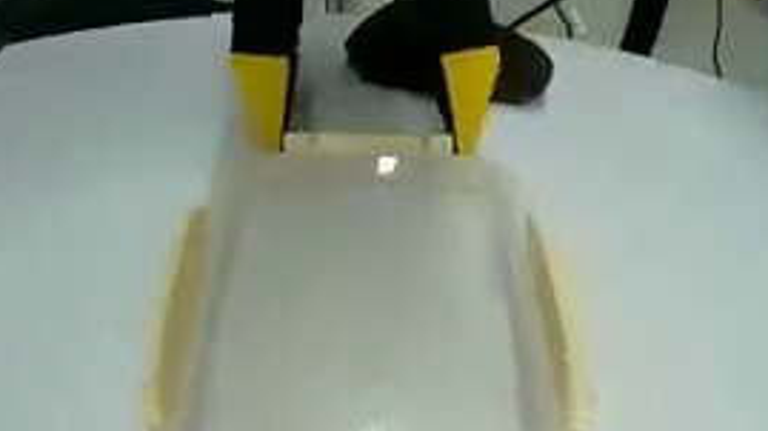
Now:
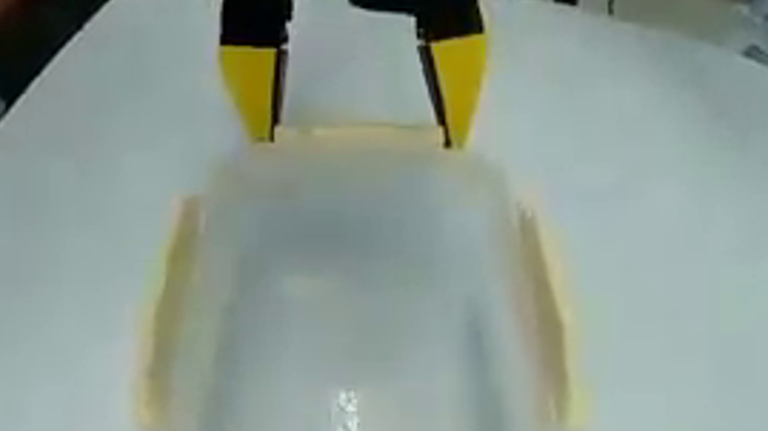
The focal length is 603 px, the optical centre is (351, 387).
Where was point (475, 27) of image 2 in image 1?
moved
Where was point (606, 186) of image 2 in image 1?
out of view
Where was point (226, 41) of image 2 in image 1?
moved
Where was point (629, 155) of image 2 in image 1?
out of view
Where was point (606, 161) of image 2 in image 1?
out of view
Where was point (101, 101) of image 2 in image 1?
out of view
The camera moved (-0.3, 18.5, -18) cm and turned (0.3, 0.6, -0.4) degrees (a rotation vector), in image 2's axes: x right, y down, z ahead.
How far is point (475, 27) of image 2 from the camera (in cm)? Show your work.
In image 1: it moved, so can't triangulate
Depth ~ 17.4 cm
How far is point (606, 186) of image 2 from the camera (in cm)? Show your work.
In image 1: out of view, so can't triangulate
Depth ~ 31.8 cm
